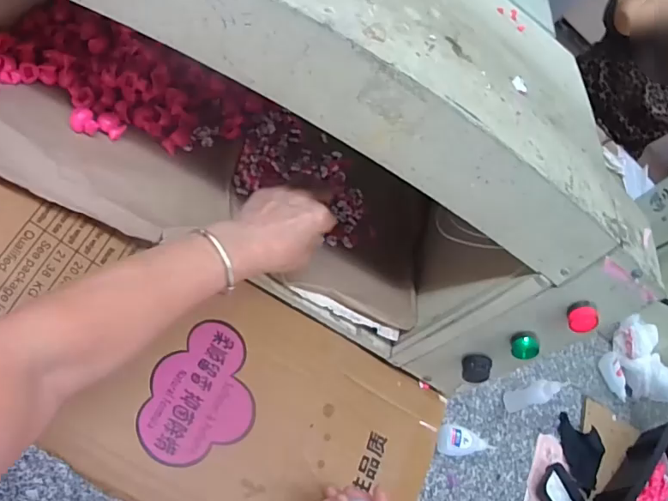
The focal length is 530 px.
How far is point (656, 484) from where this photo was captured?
2.135 ft

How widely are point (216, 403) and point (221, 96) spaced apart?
34.4 centimetres

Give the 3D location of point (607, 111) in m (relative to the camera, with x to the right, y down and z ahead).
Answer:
(0.802, -0.380, 1.325)

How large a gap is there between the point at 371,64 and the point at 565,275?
22.4cm

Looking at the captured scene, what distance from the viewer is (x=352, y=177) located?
0.64 m

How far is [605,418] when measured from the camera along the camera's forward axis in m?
0.72

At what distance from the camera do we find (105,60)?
1.689 ft

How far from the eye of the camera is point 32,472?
355 millimetres

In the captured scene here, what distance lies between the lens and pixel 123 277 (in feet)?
1.14

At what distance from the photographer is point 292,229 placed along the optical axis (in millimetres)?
451

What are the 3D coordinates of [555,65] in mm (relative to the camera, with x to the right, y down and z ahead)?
(225, -175, 463)

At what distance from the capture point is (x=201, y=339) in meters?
0.47

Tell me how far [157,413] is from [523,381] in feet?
1.57

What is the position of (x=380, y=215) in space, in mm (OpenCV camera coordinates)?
(55, -41, 624)

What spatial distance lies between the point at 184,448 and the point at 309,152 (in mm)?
363

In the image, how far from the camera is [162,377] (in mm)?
441
